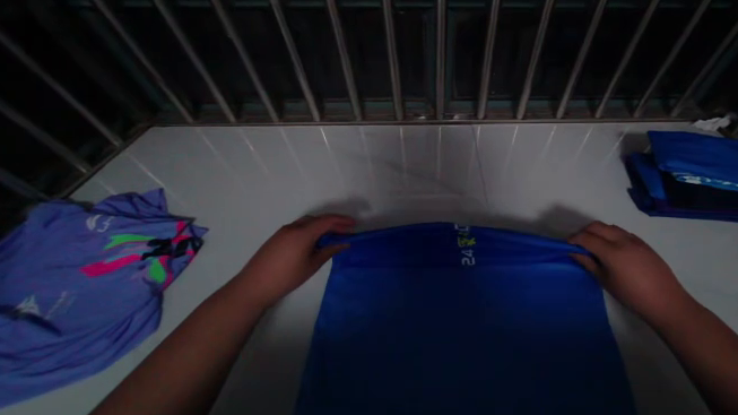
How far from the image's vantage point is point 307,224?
0.518 meters

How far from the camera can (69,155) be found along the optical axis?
83.5cm

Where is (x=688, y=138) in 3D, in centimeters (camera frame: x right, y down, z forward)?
(60.0, -15.3, 53.6)

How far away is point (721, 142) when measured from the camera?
524mm

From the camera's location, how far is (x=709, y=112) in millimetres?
695

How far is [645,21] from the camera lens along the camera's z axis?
479mm

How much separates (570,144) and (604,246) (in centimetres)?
56.3

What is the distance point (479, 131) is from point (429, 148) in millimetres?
159

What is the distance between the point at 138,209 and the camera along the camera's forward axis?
771mm

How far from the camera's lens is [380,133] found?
0.916 meters

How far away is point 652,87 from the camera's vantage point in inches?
25.10

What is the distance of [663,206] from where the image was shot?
562mm

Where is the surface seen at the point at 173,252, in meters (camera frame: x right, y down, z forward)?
(-0.296, 0.075, 0.695)

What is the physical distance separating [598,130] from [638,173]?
26.7cm

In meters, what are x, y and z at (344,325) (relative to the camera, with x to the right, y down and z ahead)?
(-0.021, 0.192, 0.565)

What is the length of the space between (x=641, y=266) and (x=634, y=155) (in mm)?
399
